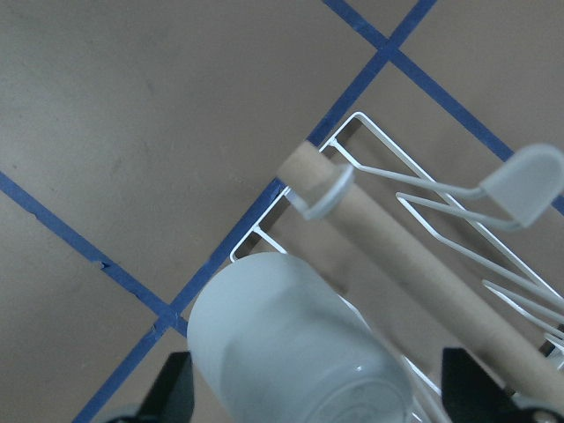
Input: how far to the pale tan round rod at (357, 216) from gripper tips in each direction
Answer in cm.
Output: Right: 0.8 centimetres, up: 6.1 centimetres and back: 4.3 centimetres.
